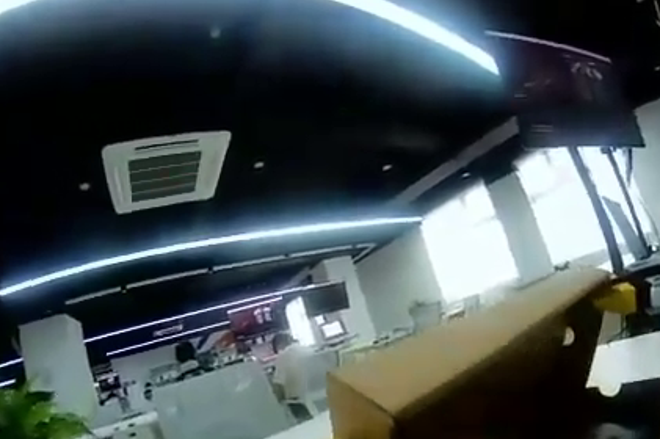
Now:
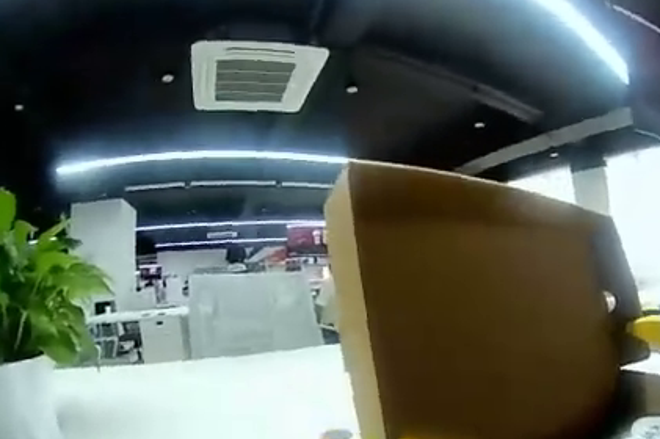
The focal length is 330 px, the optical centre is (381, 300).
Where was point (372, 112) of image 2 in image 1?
[282, 181]
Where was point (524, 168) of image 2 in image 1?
[441, 194]
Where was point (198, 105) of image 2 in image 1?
[118, 209]
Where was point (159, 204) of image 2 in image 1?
[101, 311]
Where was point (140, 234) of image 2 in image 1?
[89, 345]
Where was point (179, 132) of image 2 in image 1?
[106, 238]
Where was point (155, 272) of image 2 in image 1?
[114, 381]
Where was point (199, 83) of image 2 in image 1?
[115, 187]
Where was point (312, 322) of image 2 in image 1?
[274, 402]
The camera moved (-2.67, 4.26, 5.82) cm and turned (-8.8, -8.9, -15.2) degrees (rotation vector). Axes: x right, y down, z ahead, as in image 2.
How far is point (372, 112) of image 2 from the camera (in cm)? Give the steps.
Match in image 1: (282, 181)
Lens distortion: too large to triangulate
Estimated depth ≈ 298.9 cm
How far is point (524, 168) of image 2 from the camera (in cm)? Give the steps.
Match in image 1: (441, 194)
Lens distortion: too large to triangulate
Estimated depth ≈ 442.7 cm
